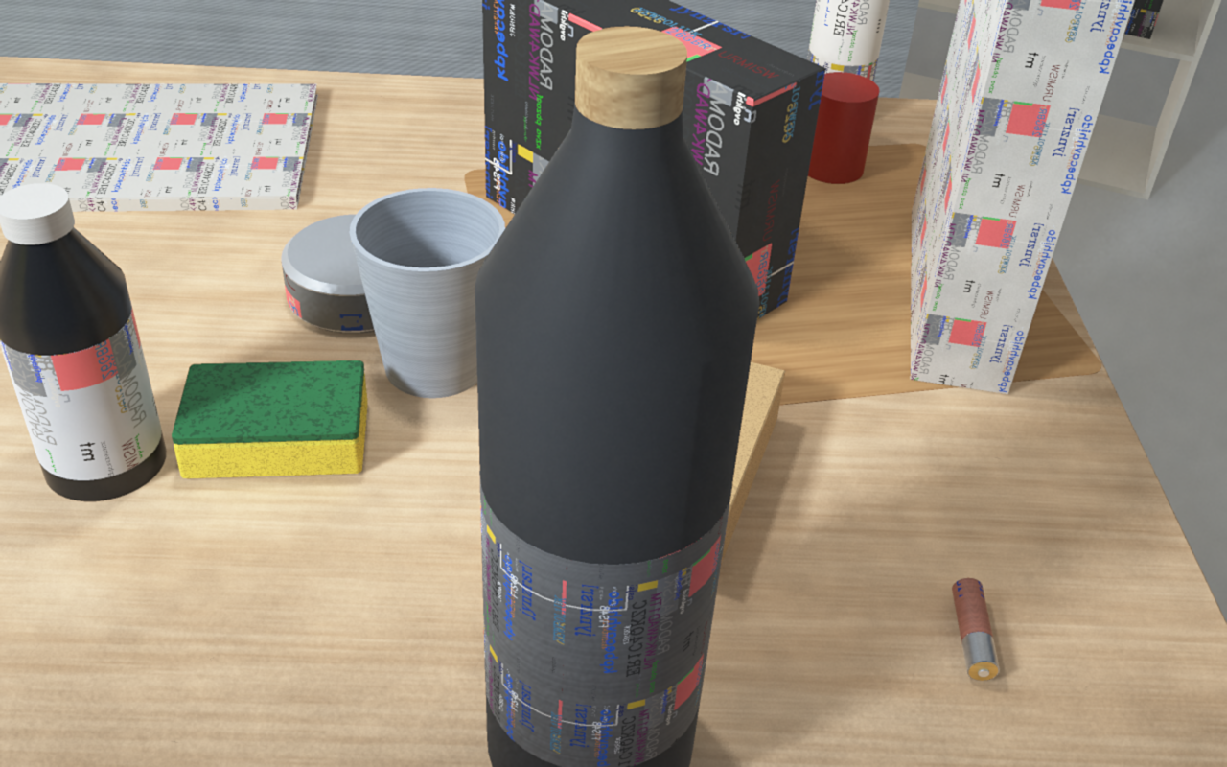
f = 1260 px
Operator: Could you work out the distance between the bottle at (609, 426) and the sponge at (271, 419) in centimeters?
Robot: Roughly 32.0 cm
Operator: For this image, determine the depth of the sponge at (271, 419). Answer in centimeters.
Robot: Roughly 63.7 cm
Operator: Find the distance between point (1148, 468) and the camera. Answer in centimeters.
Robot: Roughly 68.6 cm
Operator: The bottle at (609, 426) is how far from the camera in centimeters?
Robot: Roughly 36.7 cm
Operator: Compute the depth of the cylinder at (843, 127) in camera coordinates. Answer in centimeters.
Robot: Roughly 87.8 cm
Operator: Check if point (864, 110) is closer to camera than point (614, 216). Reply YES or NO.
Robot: NO
